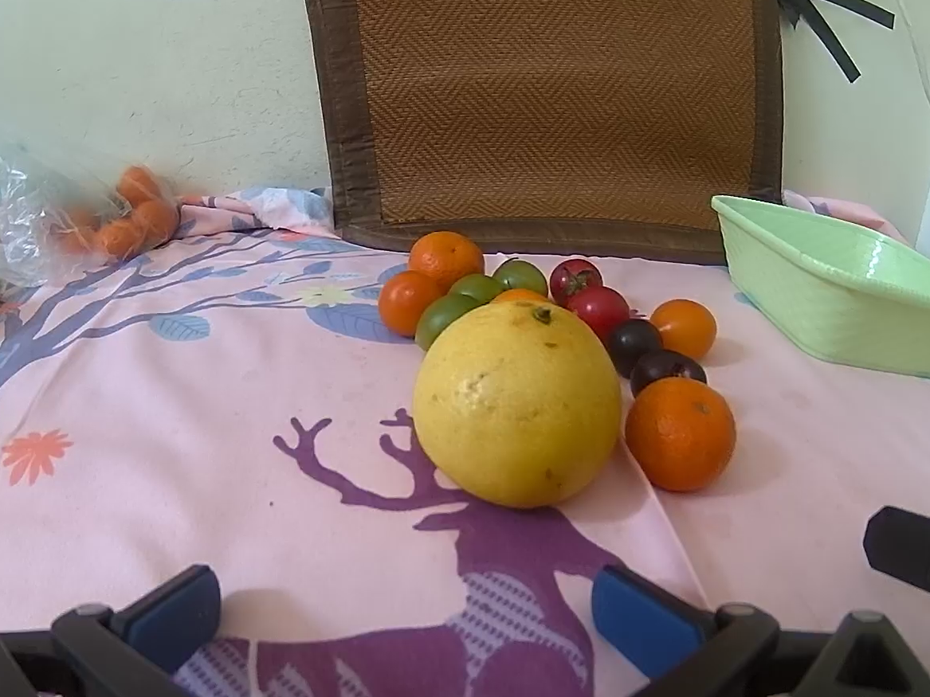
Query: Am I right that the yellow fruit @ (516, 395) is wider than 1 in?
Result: Yes.
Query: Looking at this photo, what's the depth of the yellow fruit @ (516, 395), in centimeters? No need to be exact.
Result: 16
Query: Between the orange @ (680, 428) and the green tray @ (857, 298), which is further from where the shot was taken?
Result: green tray
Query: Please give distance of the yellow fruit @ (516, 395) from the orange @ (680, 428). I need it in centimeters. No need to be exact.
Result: 6
